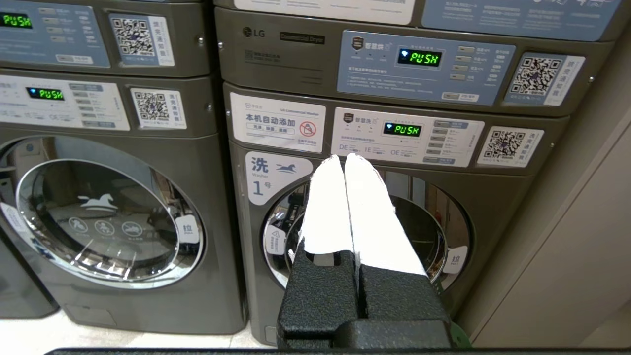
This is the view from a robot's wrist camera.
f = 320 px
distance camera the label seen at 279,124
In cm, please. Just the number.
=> 64.3
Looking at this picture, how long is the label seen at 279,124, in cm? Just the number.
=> 19.0
